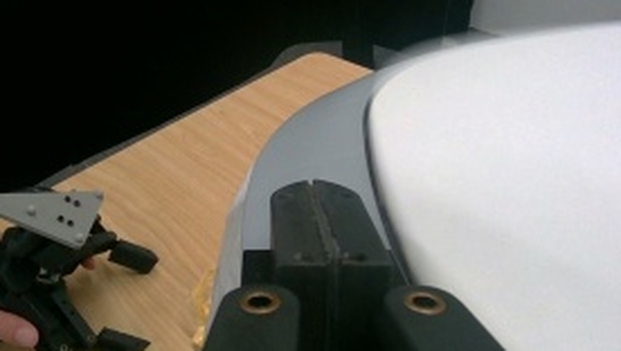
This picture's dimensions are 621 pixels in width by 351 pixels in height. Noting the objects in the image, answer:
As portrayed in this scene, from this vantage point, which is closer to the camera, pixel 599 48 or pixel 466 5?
pixel 599 48

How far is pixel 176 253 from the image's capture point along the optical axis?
0.457 metres

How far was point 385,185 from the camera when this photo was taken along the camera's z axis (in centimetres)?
12.2

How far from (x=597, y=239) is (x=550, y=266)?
0.043 feet

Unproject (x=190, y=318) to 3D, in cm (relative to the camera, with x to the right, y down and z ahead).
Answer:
(-10.1, 11.9, 39.7)

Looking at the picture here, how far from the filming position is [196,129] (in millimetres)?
621

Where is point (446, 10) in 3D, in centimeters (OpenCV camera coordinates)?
(45.0, -55.2, 169.9)

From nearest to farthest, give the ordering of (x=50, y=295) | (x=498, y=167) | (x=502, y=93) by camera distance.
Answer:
1. (x=498, y=167)
2. (x=502, y=93)
3. (x=50, y=295)

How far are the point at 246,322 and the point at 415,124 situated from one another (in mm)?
97

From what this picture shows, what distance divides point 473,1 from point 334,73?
1431 mm

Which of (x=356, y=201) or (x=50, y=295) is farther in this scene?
(x=50, y=295)

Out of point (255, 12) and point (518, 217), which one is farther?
point (255, 12)

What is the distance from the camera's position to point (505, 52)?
0.564 ft

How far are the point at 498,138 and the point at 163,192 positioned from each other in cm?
44.7

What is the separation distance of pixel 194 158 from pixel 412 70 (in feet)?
1.435

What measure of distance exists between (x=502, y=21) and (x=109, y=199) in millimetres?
1741

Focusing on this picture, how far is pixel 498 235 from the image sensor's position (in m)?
0.111

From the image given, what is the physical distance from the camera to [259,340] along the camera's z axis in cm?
6.2

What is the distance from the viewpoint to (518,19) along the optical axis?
6.032 ft

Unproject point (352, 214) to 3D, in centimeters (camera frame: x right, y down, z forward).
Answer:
(0.8, 0.8, 9.4)

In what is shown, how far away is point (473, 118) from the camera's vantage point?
145 millimetres

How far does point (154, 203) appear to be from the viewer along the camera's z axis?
51.7 centimetres

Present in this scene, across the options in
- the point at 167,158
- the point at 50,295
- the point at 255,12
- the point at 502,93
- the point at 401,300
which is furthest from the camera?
the point at 255,12
